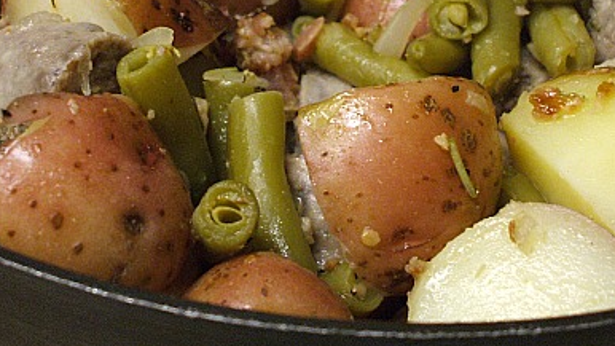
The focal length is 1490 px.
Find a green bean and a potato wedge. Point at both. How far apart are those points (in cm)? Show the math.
Green bean: at (266, 173), depth ≈ 30.9 cm
Potato wedge: at (529, 268), depth ≈ 28.4 cm
Offset in the image plane ≈ 5.4 cm
Depth offset = 30.9 - 28.4 = 2.5 cm
Straight-line distance = √(offset in the image plane² + depth offset²) = √(5.4² + 2.5²) = 6.0 cm
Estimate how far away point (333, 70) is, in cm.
35.2
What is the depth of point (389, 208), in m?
0.304
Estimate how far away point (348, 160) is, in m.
0.306
